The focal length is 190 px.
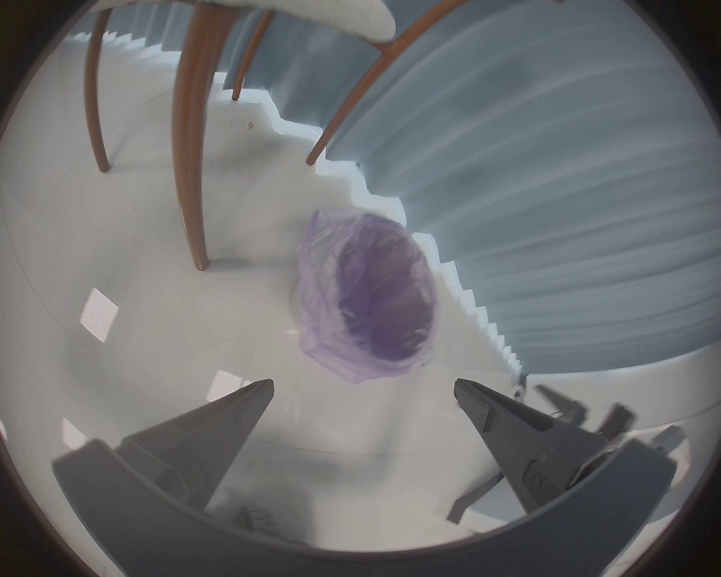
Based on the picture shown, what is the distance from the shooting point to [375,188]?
0.60m

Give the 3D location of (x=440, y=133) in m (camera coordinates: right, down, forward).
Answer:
(0.211, -0.414, 0.407)

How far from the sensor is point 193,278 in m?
0.32

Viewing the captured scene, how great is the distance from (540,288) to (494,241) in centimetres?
32.8

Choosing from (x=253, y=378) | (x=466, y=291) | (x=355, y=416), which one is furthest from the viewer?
(x=466, y=291)

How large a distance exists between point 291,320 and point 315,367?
14.7cm

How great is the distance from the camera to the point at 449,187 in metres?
0.55

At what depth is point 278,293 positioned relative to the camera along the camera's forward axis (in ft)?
1.38

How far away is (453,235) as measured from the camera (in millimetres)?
686

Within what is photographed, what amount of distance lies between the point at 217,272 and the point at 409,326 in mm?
414

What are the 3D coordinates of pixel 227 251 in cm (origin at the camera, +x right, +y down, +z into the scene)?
(-28.8, -8.2, 36.6)

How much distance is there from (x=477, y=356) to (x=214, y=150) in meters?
1.42

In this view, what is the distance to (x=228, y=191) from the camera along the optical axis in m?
0.38

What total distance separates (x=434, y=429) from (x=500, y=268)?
0.72 m

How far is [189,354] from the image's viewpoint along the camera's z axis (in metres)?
0.30

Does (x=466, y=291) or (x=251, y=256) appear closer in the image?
(x=251, y=256)

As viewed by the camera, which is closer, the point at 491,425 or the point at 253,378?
the point at 491,425

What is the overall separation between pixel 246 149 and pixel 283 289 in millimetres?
404

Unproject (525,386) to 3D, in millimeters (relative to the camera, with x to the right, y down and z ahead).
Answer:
(1642, 966, 1453)

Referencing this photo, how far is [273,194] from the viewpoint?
0.45m

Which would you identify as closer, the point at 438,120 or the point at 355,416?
the point at 438,120

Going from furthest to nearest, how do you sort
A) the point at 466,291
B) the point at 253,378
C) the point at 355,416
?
the point at 466,291, the point at 355,416, the point at 253,378

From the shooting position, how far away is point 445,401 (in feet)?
2.44
